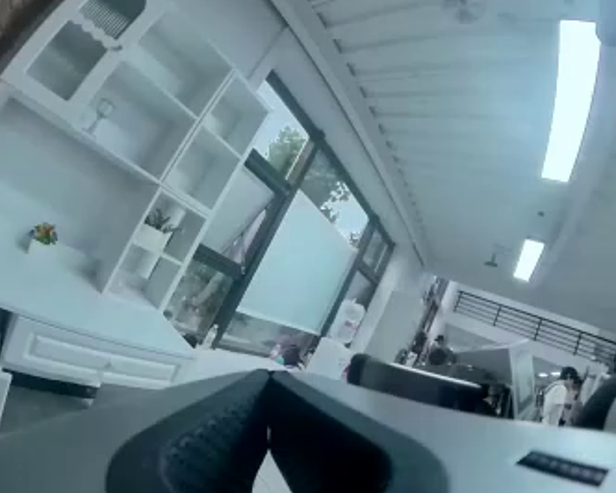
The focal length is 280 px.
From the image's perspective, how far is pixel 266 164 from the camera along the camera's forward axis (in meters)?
2.182

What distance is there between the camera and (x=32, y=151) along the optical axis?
0.782m

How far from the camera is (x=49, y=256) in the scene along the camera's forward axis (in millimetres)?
869

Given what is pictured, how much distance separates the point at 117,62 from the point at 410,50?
6.111 feet

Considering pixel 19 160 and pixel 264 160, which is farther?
pixel 264 160

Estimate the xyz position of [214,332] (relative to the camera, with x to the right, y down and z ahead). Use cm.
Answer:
(-74.7, 71.2, 214.1)

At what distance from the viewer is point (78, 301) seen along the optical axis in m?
0.732

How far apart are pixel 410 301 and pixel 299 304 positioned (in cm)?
202.0

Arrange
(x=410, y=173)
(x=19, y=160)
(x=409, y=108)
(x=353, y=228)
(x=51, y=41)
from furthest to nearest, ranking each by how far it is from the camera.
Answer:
(x=353, y=228) > (x=410, y=173) > (x=409, y=108) > (x=19, y=160) > (x=51, y=41)

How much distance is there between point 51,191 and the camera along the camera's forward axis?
0.885 m

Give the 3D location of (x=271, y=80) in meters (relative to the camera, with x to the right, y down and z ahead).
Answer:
(-0.257, -1.325, 2.015)

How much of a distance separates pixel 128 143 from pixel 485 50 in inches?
84.57

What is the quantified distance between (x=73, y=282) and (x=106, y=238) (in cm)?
35.5

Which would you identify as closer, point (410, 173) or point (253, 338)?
point (253, 338)

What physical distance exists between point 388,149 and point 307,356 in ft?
8.466

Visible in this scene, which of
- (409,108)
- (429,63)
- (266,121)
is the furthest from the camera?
(409,108)

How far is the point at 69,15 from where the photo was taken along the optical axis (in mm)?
556

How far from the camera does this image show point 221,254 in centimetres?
208.5

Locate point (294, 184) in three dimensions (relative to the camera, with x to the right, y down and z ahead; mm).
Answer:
(-118, -558, 2476)

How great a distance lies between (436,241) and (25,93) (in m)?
4.943

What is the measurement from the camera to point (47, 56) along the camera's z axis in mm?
564

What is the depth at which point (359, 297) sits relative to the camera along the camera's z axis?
164.22 inches

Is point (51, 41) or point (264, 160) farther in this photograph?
point (264, 160)
